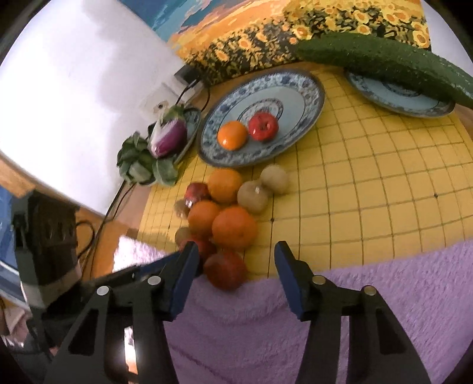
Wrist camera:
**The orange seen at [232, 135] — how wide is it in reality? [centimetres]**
3.3

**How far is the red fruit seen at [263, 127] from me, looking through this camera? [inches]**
6.5

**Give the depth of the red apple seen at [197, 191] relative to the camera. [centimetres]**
17.9

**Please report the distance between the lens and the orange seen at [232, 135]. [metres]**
0.184

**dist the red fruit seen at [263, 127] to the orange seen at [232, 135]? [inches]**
1.4

